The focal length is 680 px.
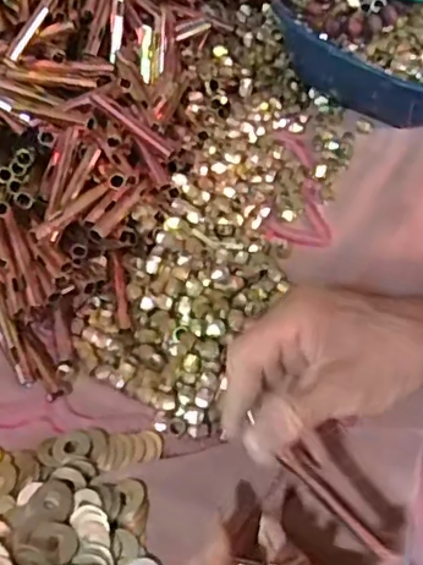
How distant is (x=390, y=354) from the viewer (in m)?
0.350

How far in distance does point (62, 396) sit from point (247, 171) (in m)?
0.245

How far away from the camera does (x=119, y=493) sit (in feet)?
1.503

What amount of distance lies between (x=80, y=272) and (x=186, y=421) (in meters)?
0.145

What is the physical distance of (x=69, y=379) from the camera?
506 mm

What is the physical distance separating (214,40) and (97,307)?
284 millimetres

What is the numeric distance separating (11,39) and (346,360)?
439 millimetres

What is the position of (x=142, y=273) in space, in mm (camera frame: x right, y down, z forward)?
(-51, -8, 526)

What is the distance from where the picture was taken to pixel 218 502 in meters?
0.446

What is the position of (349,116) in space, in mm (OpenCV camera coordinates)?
(135, -162, 652)

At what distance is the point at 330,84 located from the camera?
0.630 meters

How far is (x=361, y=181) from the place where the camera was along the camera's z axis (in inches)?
23.38

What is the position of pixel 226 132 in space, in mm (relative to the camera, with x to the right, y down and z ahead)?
(15, -136, 613)

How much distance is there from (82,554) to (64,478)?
4.9 centimetres

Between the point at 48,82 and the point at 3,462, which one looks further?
the point at 48,82

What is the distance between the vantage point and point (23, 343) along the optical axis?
518 millimetres

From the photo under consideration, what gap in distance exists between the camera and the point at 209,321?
0.492 metres

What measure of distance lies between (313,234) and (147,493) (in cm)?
24.1

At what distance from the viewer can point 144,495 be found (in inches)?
17.91
